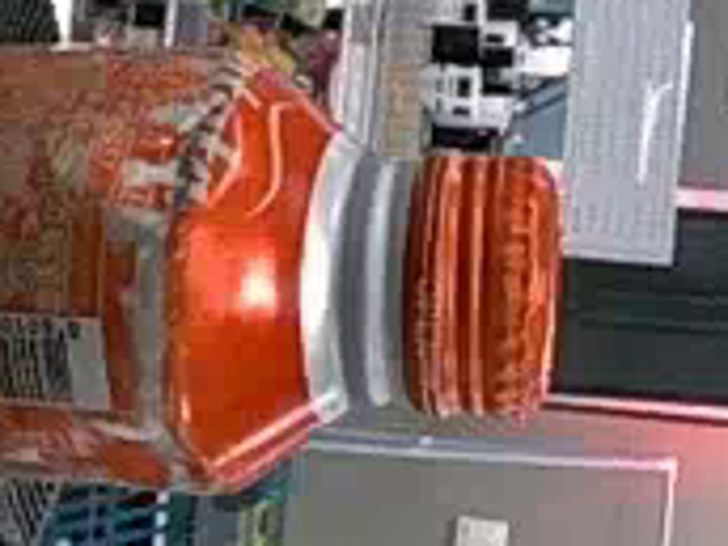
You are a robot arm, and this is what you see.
**How far is the spot at column 675, row 44 from me, looking through this camera?
A. 0.71 metres
B. 1.51 metres
C. 0.34 metres**
B.

**What is the depth value of the spot at column 463, row 78?
A. 17.60 metres
B. 8.29 metres**
B.

**In terms of distance to the camera, which is greater: the spot at column 311, row 251 or the spot at column 590, row 535?
A. the spot at column 590, row 535
B. the spot at column 311, row 251**
A.

**Looking at this photo, what's the depth of the spot at column 670, row 86?
A. 3.07 metres
B. 1.51 metres
C. 6.25 metres**
B.

**Compute the norm of the vector from the spot at column 670, row 86 to the spot at column 14, row 319.
A. 1.53 metres
B. 0.83 metres**
A.

**Compute the norm of the vector from the spot at column 590, row 535 to the spot at column 675, row 44.
A. 1.25 metres
B. 2.05 metres**
A.

**How far away from the viewer does the spot at column 19, row 277 sit?
A. 0.35 metres
B. 0.21 metres
C. 0.12 metres
D. 0.07 metres**
C.

**Report the point-to-point distance between the spot at column 311, row 251 and the spot at column 463, row 78.
A. 8.40 metres
B. 1.84 metres
C. 3.94 metres**
A.

